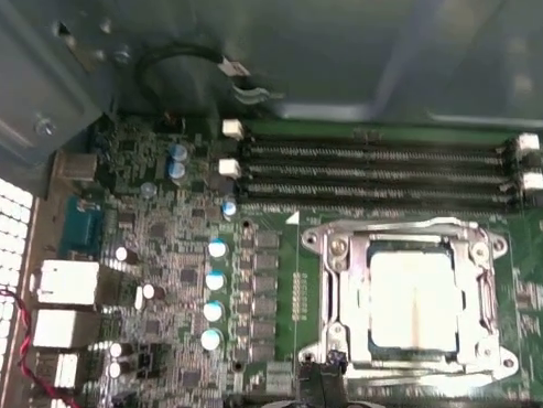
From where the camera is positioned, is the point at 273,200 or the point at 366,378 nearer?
the point at 366,378

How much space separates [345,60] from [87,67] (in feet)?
0.333

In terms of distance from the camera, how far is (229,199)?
0.710 ft

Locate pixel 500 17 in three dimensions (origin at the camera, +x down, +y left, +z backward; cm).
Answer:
(-6.6, -8.1, -15.0)

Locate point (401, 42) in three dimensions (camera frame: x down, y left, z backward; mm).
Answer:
(-64, -51, -170)

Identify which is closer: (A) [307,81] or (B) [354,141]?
(A) [307,81]

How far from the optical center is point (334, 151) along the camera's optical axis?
22.7cm

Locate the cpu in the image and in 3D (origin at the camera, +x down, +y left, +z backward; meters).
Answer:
(411, 296), at (0.043, -0.066, -0.201)

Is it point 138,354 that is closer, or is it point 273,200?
point 138,354

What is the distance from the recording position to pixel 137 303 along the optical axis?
8.09 inches

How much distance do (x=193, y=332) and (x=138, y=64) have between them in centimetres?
12.0

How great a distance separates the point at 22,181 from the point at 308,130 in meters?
0.134

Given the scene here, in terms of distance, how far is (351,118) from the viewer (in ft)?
0.762

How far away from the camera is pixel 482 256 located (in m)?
0.207

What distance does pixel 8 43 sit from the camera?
126 mm

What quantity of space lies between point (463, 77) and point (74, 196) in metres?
0.188

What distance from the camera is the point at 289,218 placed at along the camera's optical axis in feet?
0.719

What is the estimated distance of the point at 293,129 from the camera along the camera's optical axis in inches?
9.14
